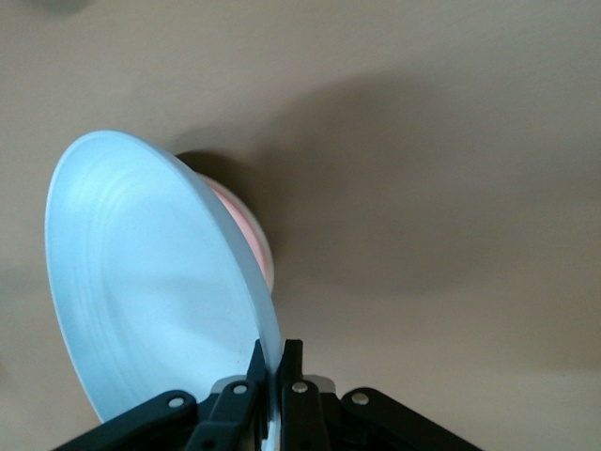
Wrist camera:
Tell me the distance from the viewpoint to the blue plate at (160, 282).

Roughly 0.205 m

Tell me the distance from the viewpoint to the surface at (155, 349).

Roughly 0.223 m

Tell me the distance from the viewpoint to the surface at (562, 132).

Roughly 0.263 m

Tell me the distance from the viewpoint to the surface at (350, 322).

Roughly 0.378 m

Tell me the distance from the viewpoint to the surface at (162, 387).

Roughly 0.222 m

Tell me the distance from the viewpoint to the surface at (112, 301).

Roughly 0.225 m

